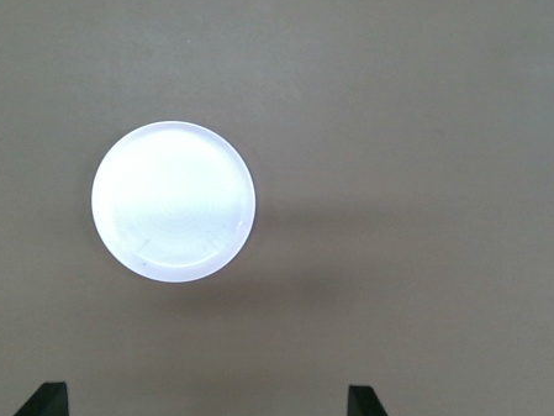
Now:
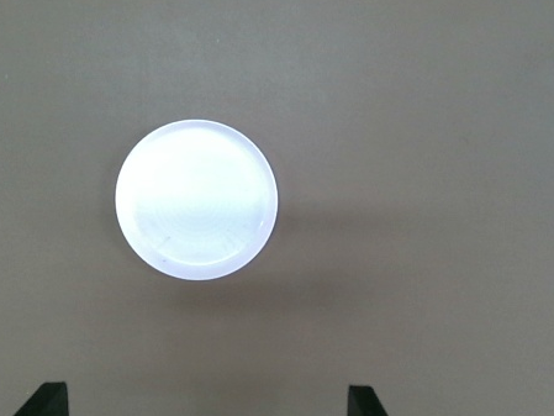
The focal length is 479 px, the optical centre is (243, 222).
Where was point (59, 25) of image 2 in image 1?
[29, 30]
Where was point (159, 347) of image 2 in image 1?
[143, 351]
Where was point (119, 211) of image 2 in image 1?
[96, 216]
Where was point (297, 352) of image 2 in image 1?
[282, 350]
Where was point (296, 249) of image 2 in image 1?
[276, 248]
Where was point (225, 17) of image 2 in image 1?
[195, 18]
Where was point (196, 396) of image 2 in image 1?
[182, 399]
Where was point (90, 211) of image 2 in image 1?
[68, 217]
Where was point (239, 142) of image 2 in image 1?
[215, 142]
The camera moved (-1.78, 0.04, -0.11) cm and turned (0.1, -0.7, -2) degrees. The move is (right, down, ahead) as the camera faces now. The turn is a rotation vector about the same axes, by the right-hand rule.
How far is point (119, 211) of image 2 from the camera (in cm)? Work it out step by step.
Same point in image 1: (96, 216)
Lens distortion: small
With the camera's turn undone = (96, 216) rotated by (-0.1, 0.7, 2) degrees = (103, 212)
Shift in x = 103 - 119 = -16 px
Pixels from centre = 103 - 243 = -140 px
Depth = (focal length × move right - pixels from centre × move ahead) / shift = (479 × (-1.78) - (-140) × (-0.11)) / (-16) = (-852.62 - 15.4) / (-16) = -868.02 / (-16) = 54.3 cm
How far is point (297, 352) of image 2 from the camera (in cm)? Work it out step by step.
Same point in image 1: (282, 350)
Lens distortion: small
With the camera's turn undone = (282, 350) rotated by (-0.1, 0.7, 2) degrees = (283, 352)
Shift in x = 283 - 297 = -14 px
Pixels from centre = 283 - 243 = 40 px
Depth = (focal length × move right - pixels from centre × move ahead) / shift = (479 × (-1.78) - 40 × (-0.11)) / (-14) = (-852.62 - (-4.4)) / (-14) = -848.22 / (-14) = 60.6 cm
